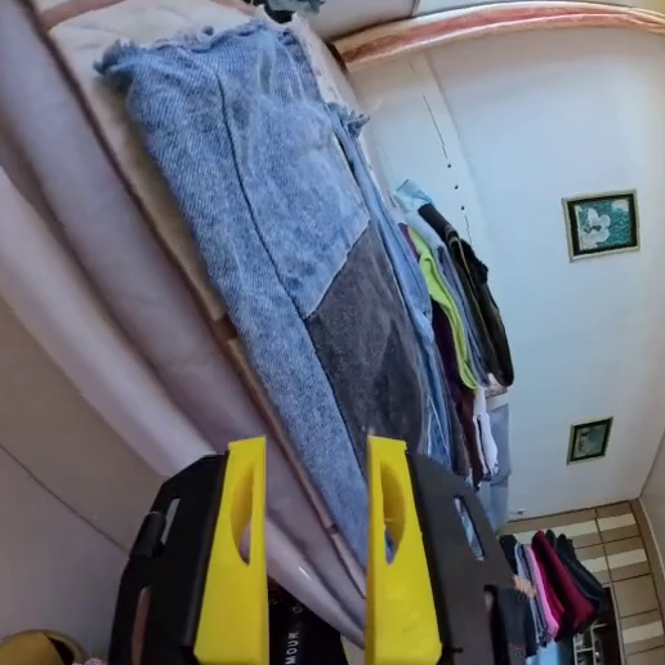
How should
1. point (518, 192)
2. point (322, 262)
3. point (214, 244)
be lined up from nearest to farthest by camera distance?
point (214, 244) → point (322, 262) → point (518, 192)

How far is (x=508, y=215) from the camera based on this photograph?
241.5 centimetres

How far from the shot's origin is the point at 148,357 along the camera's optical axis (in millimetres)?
230

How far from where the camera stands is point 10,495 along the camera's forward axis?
0.479 metres

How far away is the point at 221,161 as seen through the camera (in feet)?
0.628

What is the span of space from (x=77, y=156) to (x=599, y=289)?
324.2 centimetres

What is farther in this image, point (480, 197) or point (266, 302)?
point (480, 197)

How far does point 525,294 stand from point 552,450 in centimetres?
180.1

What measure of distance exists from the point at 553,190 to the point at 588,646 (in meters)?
4.715

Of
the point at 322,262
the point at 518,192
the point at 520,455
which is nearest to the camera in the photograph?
the point at 322,262

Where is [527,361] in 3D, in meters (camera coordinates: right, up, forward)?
(1.664, -0.159, 2.885)

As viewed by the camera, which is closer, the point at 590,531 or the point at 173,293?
the point at 173,293

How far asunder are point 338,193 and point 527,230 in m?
2.631

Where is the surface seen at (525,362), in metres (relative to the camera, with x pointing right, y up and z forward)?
(1.643, -0.173, 2.891)

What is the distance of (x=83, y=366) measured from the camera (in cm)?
22.0

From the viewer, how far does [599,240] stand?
7.655 feet

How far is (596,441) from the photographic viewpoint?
3.148 meters

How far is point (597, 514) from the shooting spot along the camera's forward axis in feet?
11.596

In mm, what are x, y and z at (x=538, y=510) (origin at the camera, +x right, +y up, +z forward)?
(2658, -2040, 3755)

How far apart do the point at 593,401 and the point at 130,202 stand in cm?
383.9

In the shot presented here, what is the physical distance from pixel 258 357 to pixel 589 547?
5.086 metres

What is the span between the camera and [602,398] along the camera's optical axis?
2.912 metres

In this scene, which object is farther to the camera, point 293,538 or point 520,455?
point 520,455
